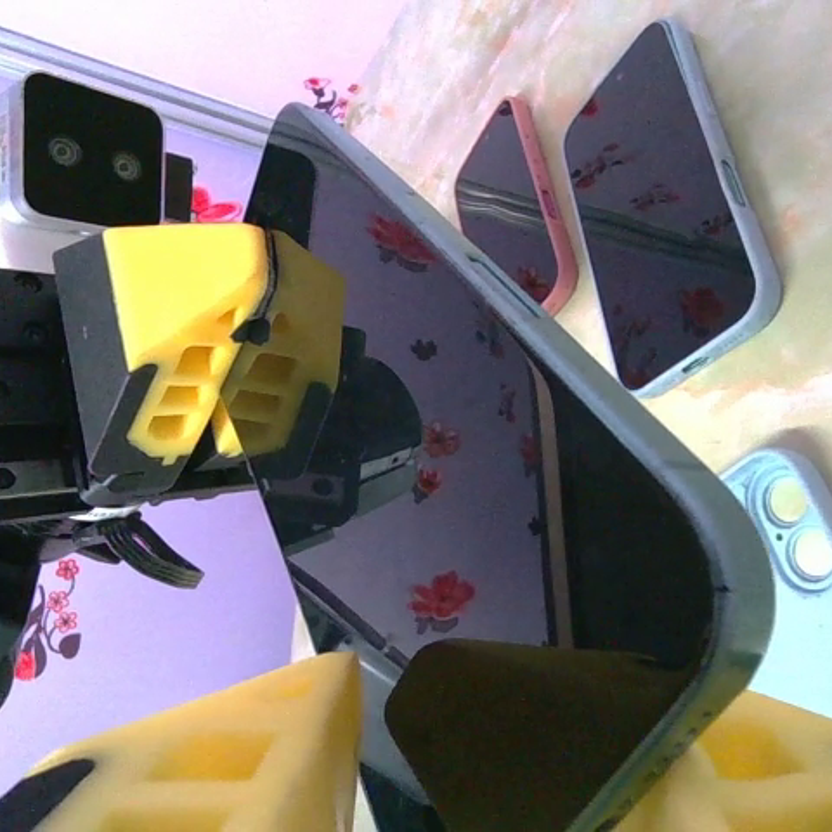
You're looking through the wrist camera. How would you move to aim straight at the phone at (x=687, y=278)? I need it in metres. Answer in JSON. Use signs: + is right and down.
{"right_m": 0.082, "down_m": -0.016}
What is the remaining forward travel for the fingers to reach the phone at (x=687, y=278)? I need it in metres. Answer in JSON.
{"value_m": 0.173}
